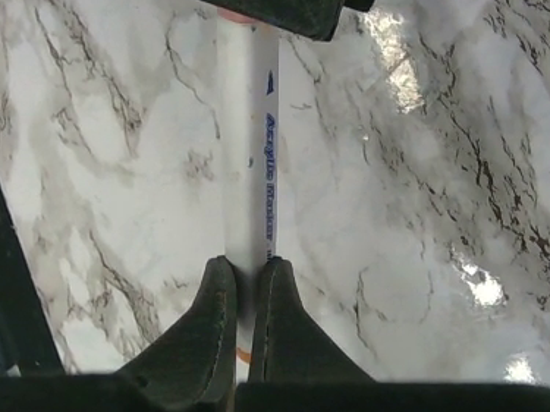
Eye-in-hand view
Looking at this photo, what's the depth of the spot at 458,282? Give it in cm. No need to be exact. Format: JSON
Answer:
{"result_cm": 19}
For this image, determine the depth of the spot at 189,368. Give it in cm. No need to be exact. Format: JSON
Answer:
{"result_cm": 8}
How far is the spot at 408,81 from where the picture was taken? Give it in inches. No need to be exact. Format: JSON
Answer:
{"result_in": 7}
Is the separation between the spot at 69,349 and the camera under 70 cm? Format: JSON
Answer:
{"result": true}
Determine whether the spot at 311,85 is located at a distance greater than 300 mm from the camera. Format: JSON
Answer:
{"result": false}
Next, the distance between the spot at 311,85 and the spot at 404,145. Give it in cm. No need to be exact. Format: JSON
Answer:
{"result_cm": 4}
